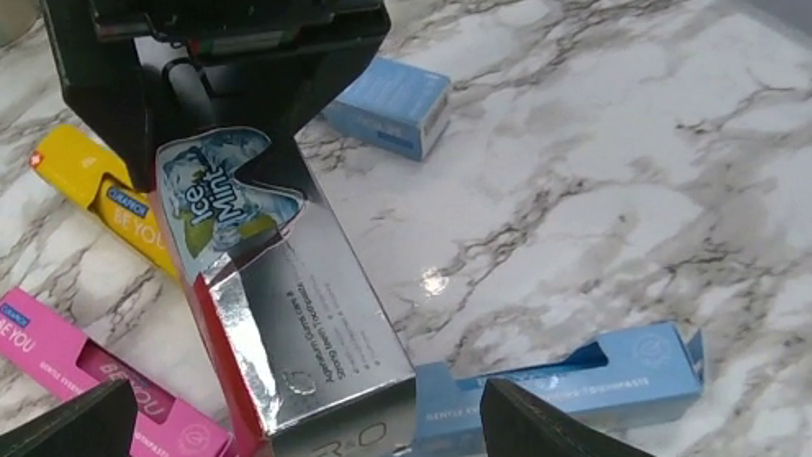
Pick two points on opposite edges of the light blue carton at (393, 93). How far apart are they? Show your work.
Real span ≈ 4.7 cm
Opposite edges: (376, 144), (404, 64)
Apparent span = √((404 − 376)² + (144 − 64)²) = 85 px
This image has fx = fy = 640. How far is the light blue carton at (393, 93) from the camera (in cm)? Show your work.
Depth = focal length × real span / apparent span = 640 × 4.7 / 85 = 35.4 cm
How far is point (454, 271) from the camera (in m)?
0.336
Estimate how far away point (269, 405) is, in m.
0.175
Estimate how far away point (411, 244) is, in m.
0.348
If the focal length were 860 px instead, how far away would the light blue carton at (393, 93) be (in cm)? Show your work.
Depth = focal length × real span / apparent span = 860 × 4.7 / 85 = 47.6 cm
